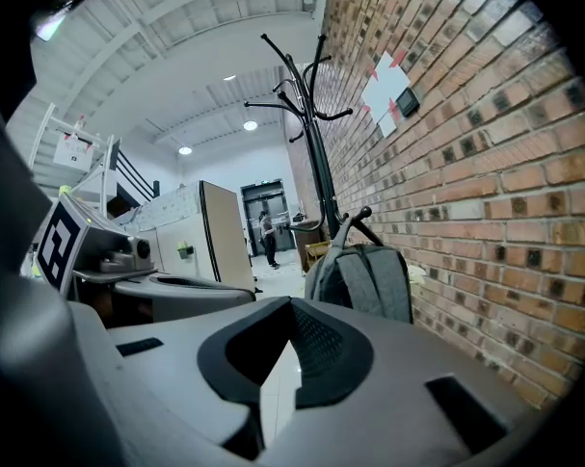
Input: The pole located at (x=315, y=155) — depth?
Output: around 1.2 ft
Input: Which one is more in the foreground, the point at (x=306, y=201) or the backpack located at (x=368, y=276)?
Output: the backpack located at (x=368, y=276)
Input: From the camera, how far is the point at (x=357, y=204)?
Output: around 3.3 ft
